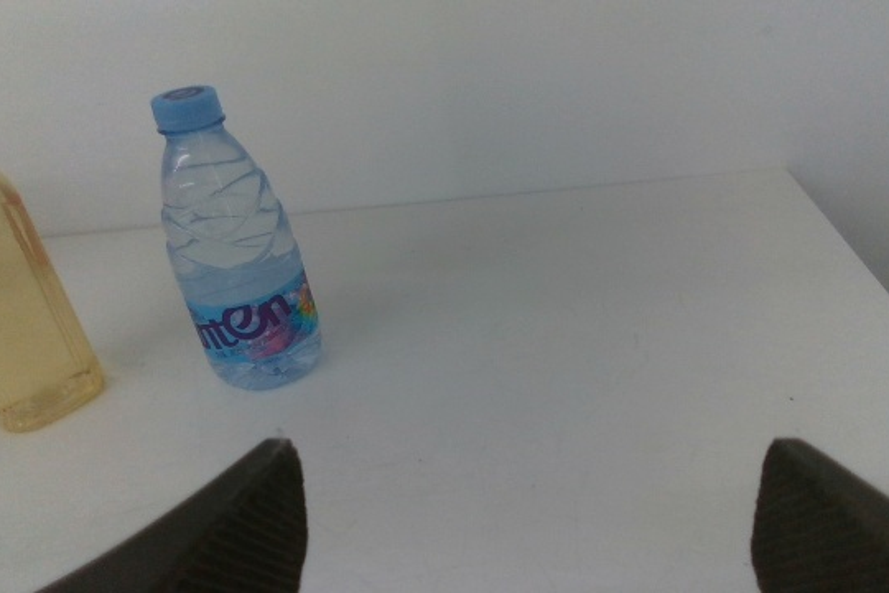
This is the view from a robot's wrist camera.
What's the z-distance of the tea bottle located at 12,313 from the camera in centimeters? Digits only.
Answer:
39.5
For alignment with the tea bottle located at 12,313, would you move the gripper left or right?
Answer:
left
